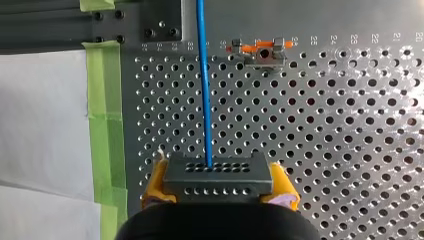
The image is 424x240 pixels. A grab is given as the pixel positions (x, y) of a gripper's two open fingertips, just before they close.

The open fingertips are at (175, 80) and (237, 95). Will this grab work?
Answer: No

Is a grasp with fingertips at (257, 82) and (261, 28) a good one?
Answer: Yes

